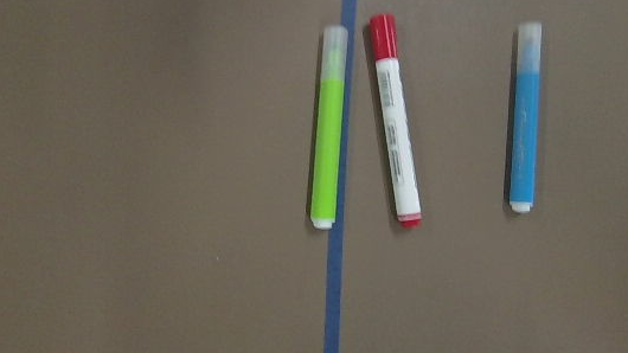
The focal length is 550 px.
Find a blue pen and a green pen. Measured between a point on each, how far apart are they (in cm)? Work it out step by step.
Blue pen: at (530, 30), depth ≈ 38.0 cm
Green pen: at (335, 34), depth ≈ 36.2 cm
Gap in the image plane ≈ 13.5 cm
Depth gap = 38.0 − 36.2 = 1.8 cm
Straight-line distance = √(gap in the image plane² + depth gap²) = √(13.5² + 1.8²) = 13.6 cm
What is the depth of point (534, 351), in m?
0.388
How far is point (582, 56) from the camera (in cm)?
39.7
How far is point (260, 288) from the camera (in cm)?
35.5
